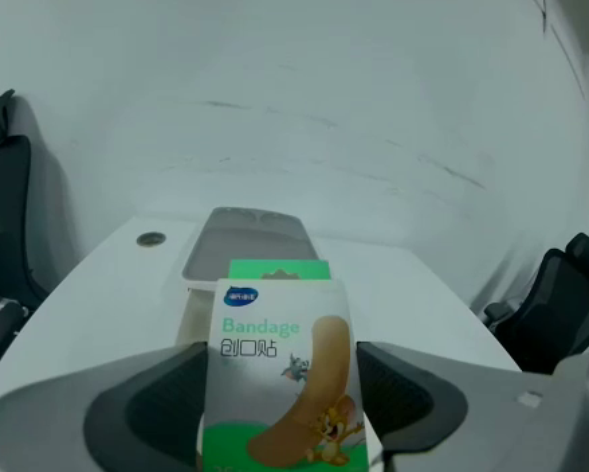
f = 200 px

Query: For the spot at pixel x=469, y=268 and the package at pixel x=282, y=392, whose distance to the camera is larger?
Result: the spot at pixel x=469, y=268
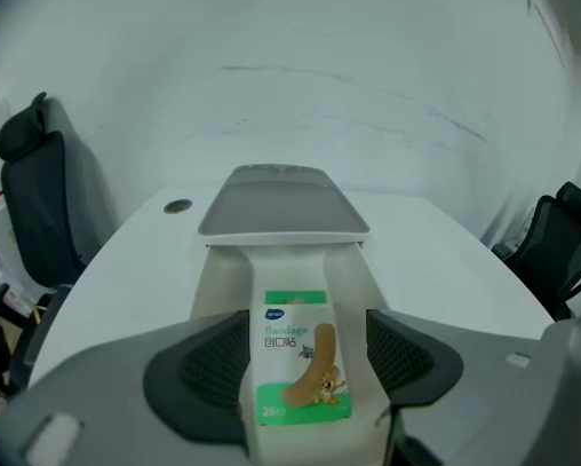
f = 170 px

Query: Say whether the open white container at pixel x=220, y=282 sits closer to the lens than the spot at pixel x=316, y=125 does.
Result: yes
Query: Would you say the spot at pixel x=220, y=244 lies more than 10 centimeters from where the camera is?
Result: yes
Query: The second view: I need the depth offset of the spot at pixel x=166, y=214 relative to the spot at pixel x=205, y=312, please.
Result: 20.9 centimeters
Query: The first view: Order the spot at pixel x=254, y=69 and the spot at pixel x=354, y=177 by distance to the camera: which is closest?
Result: the spot at pixel x=254, y=69
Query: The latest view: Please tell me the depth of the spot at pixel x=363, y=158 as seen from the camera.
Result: 47.4 centimeters
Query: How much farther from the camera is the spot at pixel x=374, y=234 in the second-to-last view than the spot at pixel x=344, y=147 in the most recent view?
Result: 20.7 centimeters
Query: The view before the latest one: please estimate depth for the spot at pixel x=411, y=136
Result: 53.1 centimeters
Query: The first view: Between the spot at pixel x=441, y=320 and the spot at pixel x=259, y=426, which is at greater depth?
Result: the spot at pixel x=441, y=320
